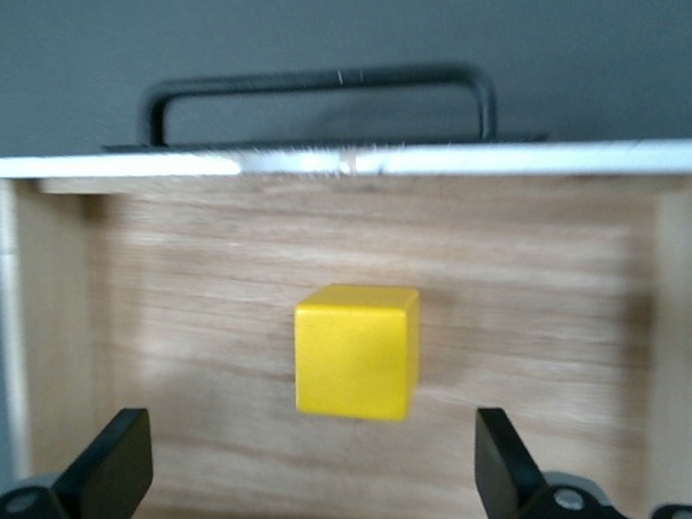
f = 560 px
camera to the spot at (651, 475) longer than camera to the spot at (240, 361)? No.
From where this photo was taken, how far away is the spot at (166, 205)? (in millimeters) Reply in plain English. The distance from the camera to the spot at (166, 205) comes out to 293 millimetres.
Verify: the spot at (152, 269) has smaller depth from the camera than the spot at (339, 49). Yes.
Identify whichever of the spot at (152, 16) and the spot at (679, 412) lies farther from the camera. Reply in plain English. Ranking the spot at (152, 16) and the spot at (679, 412) by depth, the farther comes out as the spot at (152, 16).
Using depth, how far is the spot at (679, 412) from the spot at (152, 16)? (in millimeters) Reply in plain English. Between the spot at (679, 412) and the spot at (152, 16), the distance is 389 millimetres.
